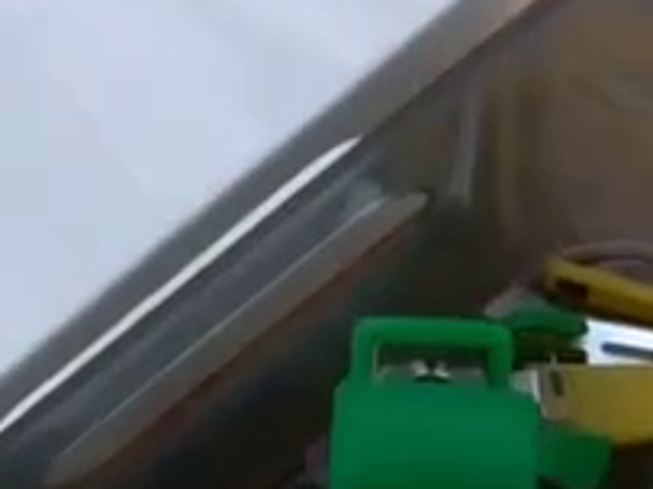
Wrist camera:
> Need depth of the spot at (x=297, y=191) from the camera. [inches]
4.3 in.
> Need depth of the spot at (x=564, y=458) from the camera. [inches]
5.4 in.
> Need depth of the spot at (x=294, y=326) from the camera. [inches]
5.2 in.
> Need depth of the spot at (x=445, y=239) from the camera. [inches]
5.4 in.
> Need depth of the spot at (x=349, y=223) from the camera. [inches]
4.7 in.
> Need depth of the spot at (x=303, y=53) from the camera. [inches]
7.5 in.
